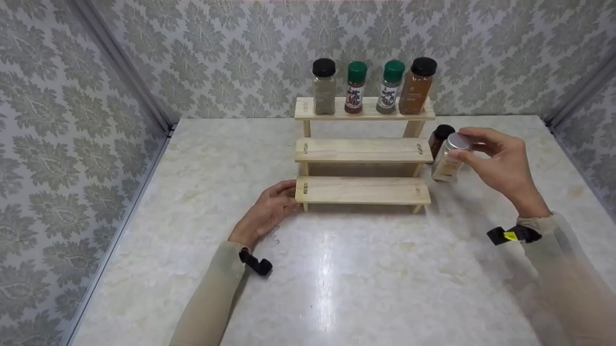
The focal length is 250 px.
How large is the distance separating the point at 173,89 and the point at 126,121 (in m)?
0.148

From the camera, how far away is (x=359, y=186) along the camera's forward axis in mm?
570

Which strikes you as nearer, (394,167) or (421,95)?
(421,95)

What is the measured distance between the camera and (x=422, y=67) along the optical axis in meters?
0.460

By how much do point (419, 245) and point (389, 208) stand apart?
0.326 feet

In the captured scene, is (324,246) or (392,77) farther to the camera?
(324,246)

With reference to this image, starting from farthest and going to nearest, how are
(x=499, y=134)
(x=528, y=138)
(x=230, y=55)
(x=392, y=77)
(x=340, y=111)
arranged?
(x=528, y=138)
(x=230, y=55)
(x=340, y=111)
(x=392, y=77)
(x=499, y=134)

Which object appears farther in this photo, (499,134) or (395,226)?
(395,226)

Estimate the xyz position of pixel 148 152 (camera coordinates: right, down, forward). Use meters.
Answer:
(-0.495, -0.063, 0.763)

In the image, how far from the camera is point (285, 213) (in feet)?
1.917

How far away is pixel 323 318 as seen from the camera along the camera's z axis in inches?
18.49

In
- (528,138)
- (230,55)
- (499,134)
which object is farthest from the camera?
(528,138)

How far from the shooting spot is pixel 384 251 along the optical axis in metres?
0.536

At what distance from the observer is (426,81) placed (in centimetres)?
47.2

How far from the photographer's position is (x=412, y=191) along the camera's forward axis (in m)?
0.561

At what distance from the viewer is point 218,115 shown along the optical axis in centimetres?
79.1

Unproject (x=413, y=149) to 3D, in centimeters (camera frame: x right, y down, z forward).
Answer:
(22.0, -5.0, 55.2)

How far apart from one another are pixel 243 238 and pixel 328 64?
0.374 metres

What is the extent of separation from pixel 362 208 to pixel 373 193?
0.056 metres

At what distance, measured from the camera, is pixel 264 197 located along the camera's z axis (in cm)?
56.1

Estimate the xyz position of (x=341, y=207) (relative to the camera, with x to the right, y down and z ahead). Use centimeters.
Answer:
(6.8, 8.3, 59.9)

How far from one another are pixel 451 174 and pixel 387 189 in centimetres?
12.8

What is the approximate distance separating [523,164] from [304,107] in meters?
0.405
